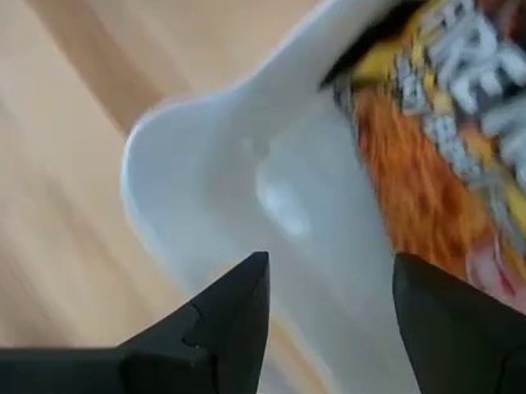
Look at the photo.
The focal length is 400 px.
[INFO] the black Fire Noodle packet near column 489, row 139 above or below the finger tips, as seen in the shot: above
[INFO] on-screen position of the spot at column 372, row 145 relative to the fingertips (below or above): above
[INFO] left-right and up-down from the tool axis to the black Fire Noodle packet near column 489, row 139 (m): right 0.041, up 0.034
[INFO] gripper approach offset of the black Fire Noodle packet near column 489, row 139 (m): 0.011
